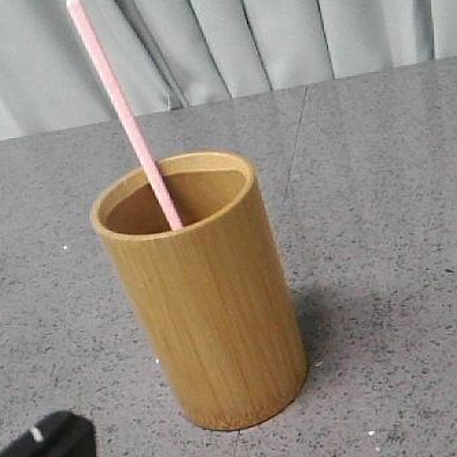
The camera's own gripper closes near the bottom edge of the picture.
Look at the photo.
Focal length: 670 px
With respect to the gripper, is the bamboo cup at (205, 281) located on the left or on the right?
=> left
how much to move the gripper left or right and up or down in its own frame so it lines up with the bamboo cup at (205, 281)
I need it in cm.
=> 4.2 centimetres to the left / 4.1 centimetres down
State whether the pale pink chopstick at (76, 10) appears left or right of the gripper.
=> left
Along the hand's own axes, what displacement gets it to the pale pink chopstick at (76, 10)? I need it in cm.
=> 10.6 centimetres to the left / 7.5 centimetres up / 24.7 centimetres forward
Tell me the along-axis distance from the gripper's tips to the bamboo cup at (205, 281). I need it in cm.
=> 18.9 centimetres
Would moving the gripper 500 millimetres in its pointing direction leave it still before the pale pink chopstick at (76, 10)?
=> no
